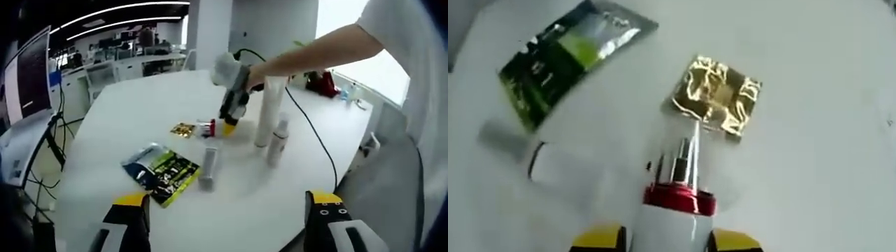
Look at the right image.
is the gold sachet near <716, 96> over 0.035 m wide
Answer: yes
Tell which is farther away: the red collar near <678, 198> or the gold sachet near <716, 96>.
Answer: the gold sachet
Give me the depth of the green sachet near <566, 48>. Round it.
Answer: approx. 0.18 m
